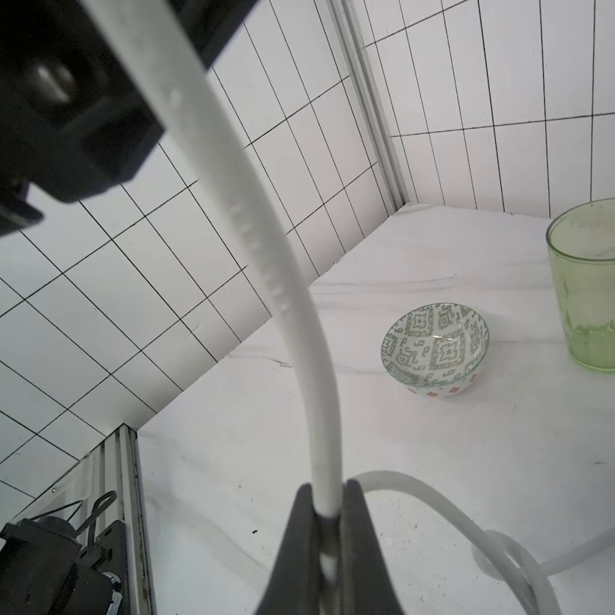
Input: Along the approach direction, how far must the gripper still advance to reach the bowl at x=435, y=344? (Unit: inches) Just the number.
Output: 12.0
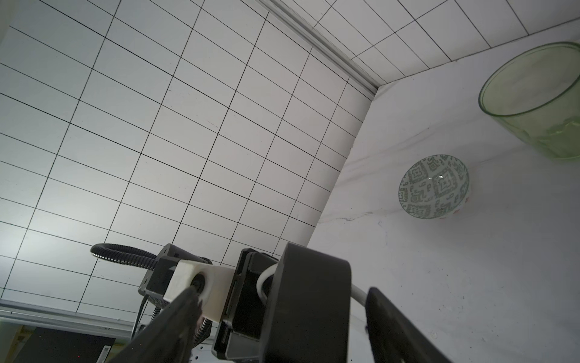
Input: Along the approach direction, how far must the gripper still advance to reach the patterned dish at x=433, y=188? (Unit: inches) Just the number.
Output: 11.6
